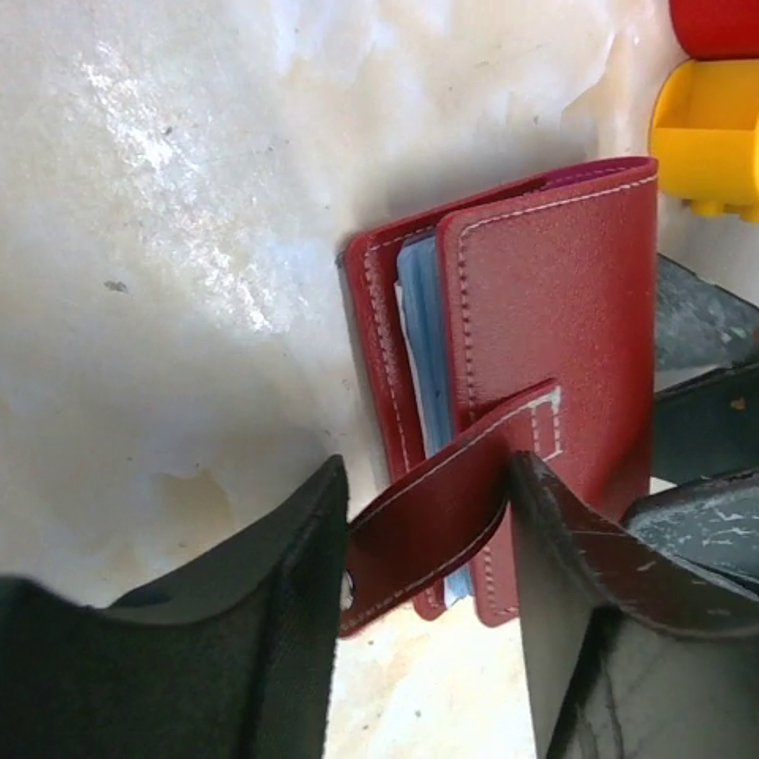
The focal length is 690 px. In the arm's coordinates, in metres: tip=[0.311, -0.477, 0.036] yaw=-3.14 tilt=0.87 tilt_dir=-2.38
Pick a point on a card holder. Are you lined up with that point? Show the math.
Card holder: at (546, 244)
Going straight down, the gripper lands at: (433, 468)
Gap right in the picture ≈ 0.019 m
Gap up in the picture ≈ 0.048 m
Picture right, in the arm's axes = (cos(yaw), sin(yaw)) = (cos(-3.14), sin(-3.14)) = (-1.000, -0.002)
Picture up, in the arm's axes = (-sin(yaw), cos(yaw)) = (0.002, -1.000)
Move = gap right × picture right + gap up × picture up = 0.019 × (-1.000, -0.002) + 0.048 × (0.002, -1.000) = (-0.019, -0.048) m
Goal = tip + move = (0.311, -0.477) + (-0.019, -0.048) = (0.292, -0.525) m
Length of the move = √((-0.019)² + (-0.048)²) = 0.052 m
Lined up (within 0.02 m)? 0.052 ≥ 0.02, so no
